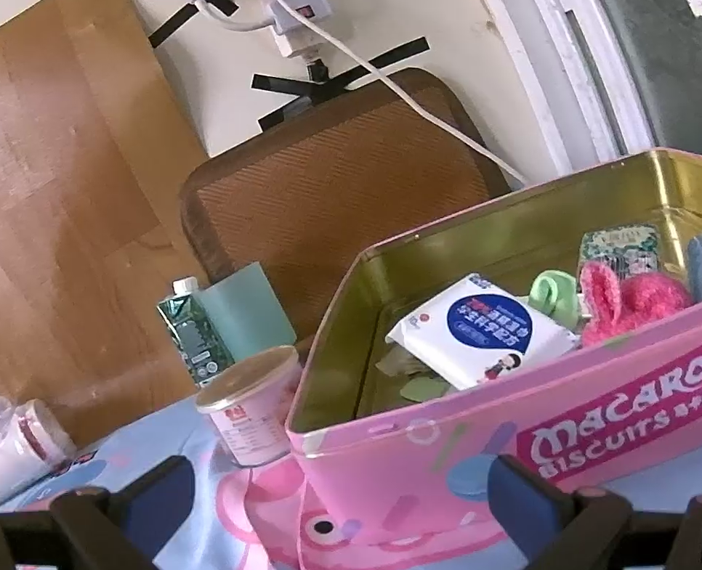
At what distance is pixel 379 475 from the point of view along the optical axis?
0.21 metres

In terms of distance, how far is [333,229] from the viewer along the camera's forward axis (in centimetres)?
60.4

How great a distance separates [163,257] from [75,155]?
16.3 cm

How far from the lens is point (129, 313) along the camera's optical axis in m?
0.61

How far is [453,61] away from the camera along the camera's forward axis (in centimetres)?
62.2

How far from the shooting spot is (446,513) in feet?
0.71

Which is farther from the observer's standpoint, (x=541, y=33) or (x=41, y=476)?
(x=541, y=33)

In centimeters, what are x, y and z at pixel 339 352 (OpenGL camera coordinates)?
(-0.7, -4.1, -33.1)

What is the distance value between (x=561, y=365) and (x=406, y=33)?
1.777ft

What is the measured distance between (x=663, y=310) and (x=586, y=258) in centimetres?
9.4

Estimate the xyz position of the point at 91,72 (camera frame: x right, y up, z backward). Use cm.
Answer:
(-29.4, 25.1, -53.9)

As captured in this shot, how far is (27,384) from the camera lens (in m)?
0.60

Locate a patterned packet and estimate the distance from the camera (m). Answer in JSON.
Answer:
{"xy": [622, 247], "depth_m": 0.307}

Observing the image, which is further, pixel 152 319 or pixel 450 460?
pixel 152 319

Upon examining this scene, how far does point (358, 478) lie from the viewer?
21.5 centimetres

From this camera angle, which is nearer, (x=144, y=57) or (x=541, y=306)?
(x=541, y=306)

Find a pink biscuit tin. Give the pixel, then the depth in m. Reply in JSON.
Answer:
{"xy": [629, 406], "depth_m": 0.187}

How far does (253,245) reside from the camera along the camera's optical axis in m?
0.60

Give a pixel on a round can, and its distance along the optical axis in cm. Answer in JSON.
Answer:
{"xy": [255, 406], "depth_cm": 33.4}

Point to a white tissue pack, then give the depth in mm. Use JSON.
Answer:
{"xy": [480, 330], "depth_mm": 294}

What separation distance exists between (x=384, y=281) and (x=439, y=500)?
0.29 metres
